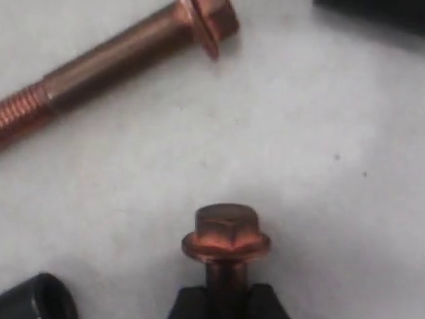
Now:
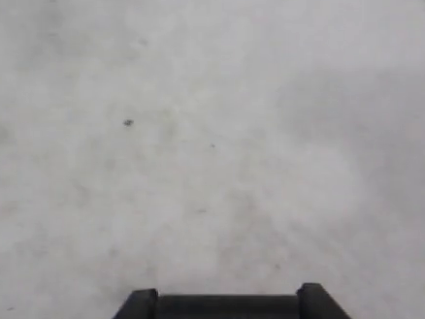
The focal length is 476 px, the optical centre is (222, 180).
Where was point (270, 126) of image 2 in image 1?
out of view
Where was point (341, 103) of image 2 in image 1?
out of view
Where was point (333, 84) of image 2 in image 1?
out of view
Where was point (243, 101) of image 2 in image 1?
out of view
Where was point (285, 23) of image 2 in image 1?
out of view
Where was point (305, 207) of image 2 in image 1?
out of view
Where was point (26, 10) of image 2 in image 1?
out of view
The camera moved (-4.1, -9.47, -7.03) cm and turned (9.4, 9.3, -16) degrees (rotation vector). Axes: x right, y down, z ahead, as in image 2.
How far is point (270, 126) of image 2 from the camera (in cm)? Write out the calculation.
In image 1: out of view, so can't triangulate
Depth ~ 17.7 cm
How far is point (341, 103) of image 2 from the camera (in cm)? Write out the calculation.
In image 1: out of view, so can't triangulate
Depth ~ 18.1 cm
